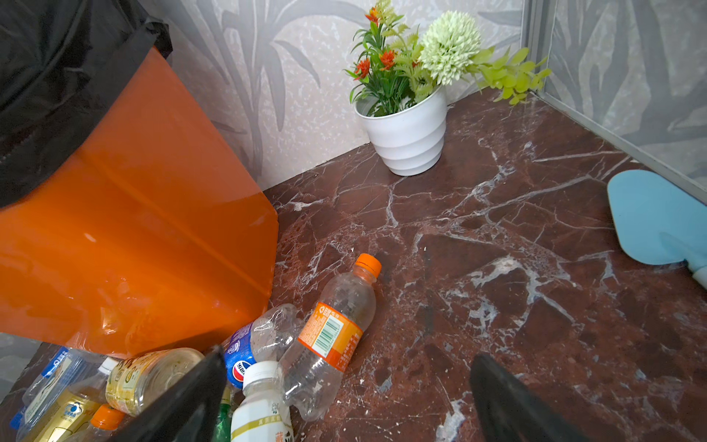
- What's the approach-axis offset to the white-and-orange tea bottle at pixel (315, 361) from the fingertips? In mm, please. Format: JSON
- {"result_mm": 90}
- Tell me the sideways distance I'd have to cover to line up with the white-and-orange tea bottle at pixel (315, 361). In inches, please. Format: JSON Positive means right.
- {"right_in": -1.0}
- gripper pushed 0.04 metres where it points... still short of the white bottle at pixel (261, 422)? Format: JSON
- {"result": true}
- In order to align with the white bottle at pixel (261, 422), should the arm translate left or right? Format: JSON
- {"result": "left"}
